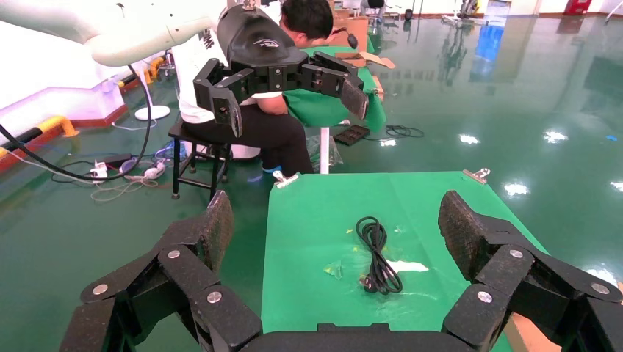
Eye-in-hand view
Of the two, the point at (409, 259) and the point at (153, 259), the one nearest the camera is the point at (153, 259).
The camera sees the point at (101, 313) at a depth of 3.0 inches.
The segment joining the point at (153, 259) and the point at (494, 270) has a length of 3.9 inches.
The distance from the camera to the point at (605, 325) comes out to 3.0 inches.
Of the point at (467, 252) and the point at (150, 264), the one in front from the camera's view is the point at (150, 264).
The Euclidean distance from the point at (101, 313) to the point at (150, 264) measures 0.8 inches.
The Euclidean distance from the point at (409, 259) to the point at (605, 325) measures 25.6 inches.
